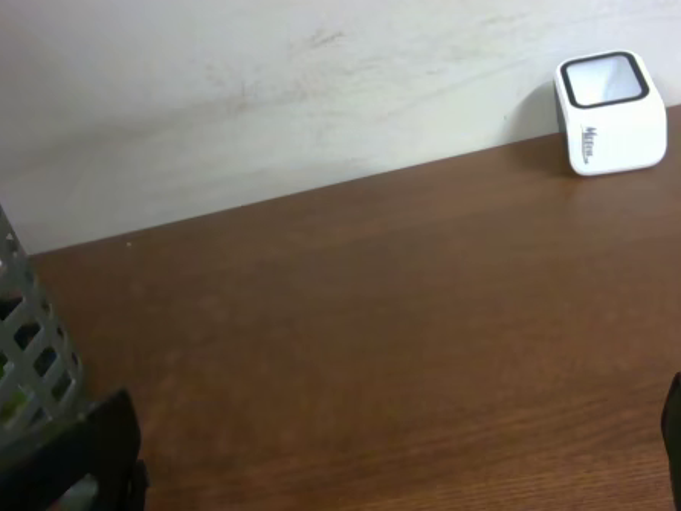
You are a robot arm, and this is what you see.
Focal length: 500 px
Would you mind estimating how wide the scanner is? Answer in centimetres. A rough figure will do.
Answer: approx. 9 cm
